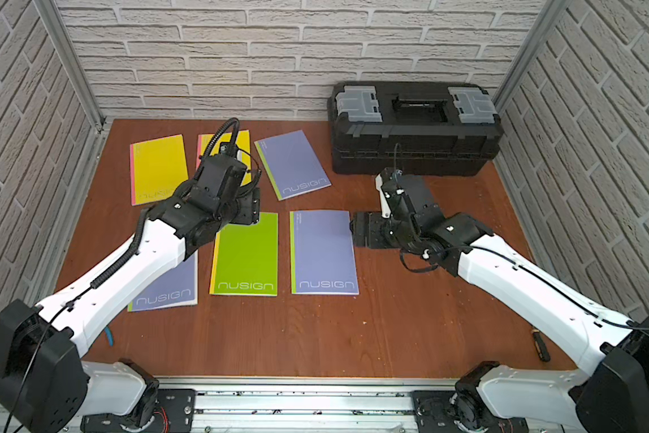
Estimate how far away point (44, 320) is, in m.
0.43
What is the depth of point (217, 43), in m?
1.08
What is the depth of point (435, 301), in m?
0.90
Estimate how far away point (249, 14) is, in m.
1.01
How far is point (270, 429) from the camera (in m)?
0.76
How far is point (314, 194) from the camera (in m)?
1.08
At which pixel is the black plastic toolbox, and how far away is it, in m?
(435, 128), 0.981 m
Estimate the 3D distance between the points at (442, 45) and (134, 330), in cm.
101.0
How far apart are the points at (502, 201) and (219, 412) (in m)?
0.84
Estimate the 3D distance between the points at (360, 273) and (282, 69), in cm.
57.6
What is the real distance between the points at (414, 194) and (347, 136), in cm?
37.7
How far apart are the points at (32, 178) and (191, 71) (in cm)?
48.4
